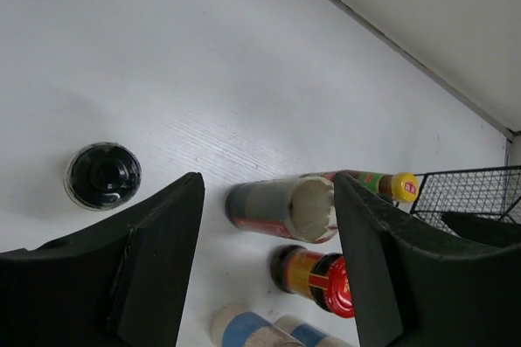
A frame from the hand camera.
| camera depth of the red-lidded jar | 39.2 cm |
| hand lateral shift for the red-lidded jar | Right by 4.0 cm |
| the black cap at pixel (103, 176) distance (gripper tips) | 20.1 cm |
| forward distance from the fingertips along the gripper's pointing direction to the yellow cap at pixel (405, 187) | 11.0 cm |
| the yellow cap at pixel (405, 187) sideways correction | Right by 13.8 cm |
